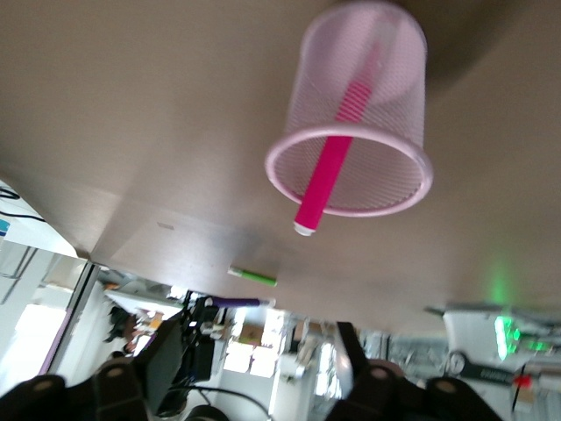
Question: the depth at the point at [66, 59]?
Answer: 0.278 m.

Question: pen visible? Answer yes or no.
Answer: Yes.

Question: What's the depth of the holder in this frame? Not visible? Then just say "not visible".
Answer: 0.164 m.

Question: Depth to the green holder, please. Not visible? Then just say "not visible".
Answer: not visible

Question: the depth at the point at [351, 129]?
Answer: 0.158 m.

